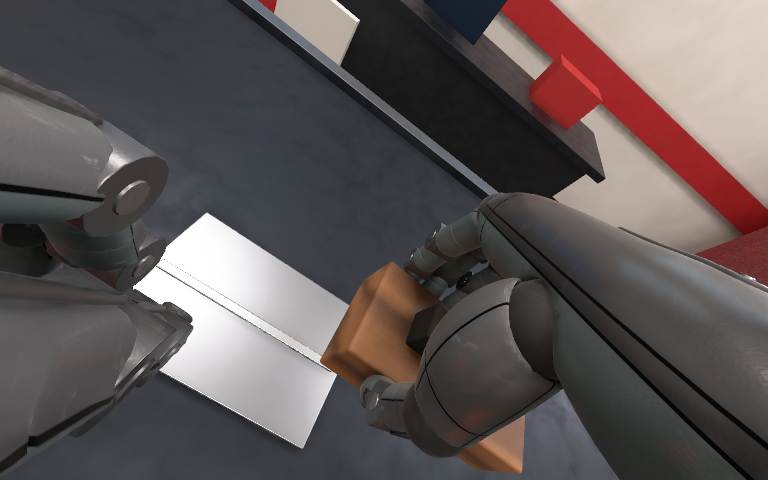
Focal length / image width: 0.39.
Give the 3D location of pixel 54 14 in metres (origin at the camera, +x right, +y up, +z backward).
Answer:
(-0.489, 0.335, -0.468)

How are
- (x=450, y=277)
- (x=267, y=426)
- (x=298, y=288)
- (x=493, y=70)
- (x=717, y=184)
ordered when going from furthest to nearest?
(x=717, y=184) > (x=493, y=70) > (x=298, y=288) > (x=267, y=426) > (x=450, y=277)

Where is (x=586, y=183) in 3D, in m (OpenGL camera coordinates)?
(1.706, 0.476, -2.654)

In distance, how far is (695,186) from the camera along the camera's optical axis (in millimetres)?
2360

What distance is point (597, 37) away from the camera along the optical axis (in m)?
2.017

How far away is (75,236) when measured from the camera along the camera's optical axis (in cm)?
6.2

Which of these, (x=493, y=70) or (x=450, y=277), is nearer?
(x=450, y=277)

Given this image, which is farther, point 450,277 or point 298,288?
point 298,288

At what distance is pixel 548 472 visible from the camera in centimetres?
50.1

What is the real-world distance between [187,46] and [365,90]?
0.359 metres

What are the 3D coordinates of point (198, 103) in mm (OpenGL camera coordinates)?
(-305, 224, -518)

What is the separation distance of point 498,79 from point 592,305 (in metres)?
1.588

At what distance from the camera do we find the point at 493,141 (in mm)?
1577

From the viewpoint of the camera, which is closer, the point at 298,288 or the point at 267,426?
the point at 267,426

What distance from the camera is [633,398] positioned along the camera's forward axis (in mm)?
53

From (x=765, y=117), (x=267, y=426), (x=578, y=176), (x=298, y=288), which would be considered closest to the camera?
(x=267, y=426)

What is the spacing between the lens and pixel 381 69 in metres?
1.528

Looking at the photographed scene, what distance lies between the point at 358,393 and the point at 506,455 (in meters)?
0.254

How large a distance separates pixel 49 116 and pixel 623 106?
288.1 centimetres

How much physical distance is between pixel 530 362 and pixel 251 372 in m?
0.352

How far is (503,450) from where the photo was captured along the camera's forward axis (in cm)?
19.5

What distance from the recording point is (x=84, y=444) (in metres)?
0.275

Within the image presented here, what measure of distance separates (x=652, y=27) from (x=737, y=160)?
1.154m
